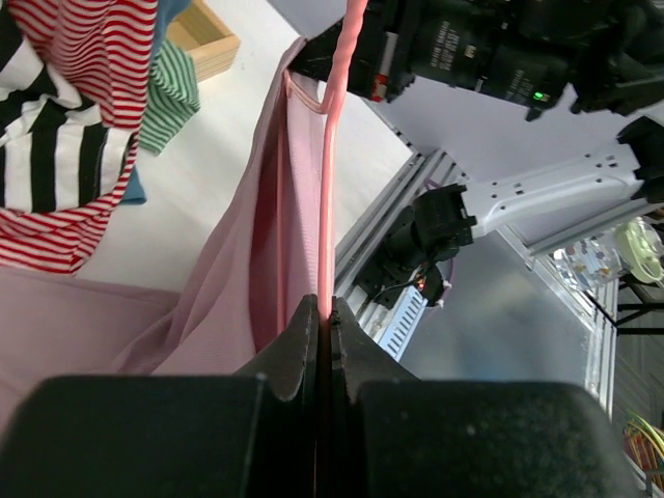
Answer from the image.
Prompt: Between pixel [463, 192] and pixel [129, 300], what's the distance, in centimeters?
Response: 41.2

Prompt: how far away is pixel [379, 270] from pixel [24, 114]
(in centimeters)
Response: 44.3

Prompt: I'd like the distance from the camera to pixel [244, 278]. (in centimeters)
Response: 20.8

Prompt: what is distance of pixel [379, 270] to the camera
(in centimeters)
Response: 59.6

